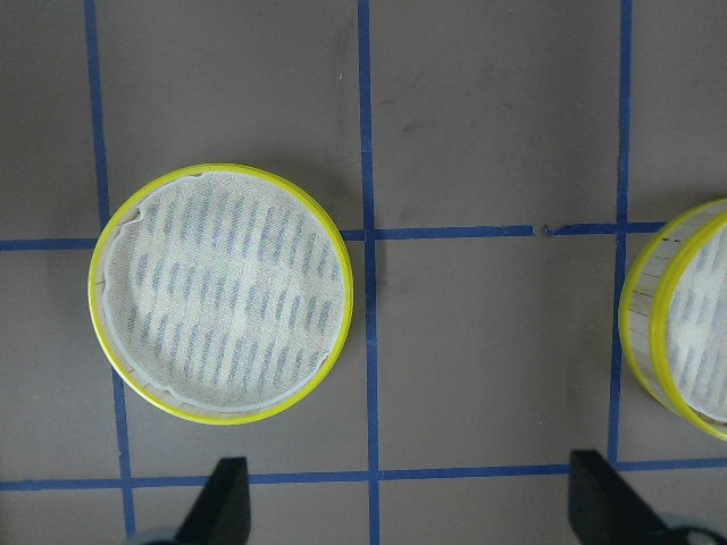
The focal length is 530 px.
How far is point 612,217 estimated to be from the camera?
1.625 ft

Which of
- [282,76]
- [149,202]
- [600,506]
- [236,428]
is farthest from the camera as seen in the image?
[236,428]

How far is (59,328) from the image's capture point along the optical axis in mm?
497

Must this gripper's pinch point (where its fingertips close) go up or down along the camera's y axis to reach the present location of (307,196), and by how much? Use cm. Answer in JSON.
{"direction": "up", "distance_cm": 12.0}

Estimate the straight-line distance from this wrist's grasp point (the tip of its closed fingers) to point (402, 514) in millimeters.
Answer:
414

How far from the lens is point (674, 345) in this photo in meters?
0.49

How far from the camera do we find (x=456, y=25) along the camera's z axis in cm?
47.0

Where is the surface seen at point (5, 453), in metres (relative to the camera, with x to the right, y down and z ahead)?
(-0.359, 0.182, 0.512)

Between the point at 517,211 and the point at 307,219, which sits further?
the point at 517,211

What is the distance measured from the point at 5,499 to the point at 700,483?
0.70 meters

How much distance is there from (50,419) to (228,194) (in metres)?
0.29

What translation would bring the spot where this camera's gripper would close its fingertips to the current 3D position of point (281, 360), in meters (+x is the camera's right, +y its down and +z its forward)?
(-0.092, 0.023, 0.319)

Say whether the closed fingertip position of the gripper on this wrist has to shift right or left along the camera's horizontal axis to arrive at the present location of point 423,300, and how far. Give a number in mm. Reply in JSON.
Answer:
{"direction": "right", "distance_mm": 40}

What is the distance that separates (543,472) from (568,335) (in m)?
0.14

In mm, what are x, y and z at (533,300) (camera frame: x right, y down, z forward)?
(156, 30, 503)

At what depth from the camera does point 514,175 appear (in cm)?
48.8

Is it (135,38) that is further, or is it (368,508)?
(368,508)

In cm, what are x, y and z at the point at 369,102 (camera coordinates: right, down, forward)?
(-0.1, -15.1, 47.7)

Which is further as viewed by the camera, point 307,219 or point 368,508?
point 368,508

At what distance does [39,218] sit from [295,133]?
0.25 m

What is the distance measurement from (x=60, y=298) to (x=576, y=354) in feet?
1.63

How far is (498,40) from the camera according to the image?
47.2cm

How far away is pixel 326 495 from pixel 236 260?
0.826ft

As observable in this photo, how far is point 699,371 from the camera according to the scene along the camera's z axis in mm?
490

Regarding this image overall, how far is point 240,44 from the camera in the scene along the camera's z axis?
468 mm

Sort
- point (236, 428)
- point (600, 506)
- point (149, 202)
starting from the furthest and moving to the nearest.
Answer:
1. point (236, 428)
2. point (149, 202)
3. point (600, 506)

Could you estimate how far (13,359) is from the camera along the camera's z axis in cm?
50.0
